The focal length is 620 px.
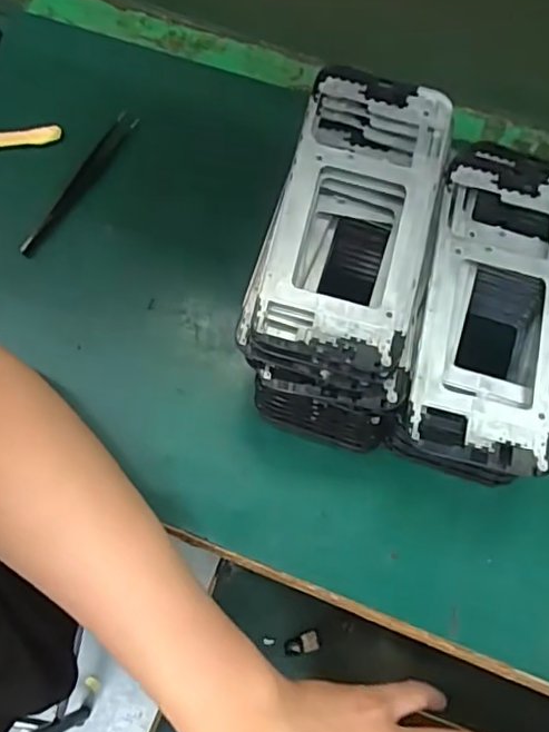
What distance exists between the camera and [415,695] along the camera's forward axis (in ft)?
1.144

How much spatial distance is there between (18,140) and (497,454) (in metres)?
0.369

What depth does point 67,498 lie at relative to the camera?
0.299 m

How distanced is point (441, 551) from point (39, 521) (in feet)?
0.716

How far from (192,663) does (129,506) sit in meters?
0.082

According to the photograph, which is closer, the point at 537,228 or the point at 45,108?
the point at 537,228

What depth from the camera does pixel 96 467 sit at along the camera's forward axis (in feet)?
1.029

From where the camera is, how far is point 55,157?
425 mm

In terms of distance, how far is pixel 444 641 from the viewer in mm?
343

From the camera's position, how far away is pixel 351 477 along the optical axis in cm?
36.5

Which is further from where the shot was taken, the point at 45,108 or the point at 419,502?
the point at 45,108

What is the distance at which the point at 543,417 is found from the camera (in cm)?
31.2

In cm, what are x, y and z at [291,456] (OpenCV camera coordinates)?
(0.9, 5.4, 36.6)

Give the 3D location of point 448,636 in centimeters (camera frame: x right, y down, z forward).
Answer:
(9.3, 14.7, 34.2)

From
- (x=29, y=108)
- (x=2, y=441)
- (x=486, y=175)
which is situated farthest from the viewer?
(x=29, y=108)

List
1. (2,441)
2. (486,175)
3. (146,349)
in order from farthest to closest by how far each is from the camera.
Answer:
(146,349), (486,175), (2,441)

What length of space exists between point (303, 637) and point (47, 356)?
0.921ft

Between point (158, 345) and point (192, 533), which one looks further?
point (158, 345)

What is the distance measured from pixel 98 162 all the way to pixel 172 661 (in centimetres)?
32.1

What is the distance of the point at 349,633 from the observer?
471 millimetres

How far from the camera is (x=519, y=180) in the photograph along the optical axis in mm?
338

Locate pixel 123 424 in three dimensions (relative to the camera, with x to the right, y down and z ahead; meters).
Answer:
(-0.094, 0.036, 0.376)

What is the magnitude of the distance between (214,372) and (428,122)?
18.2 cm
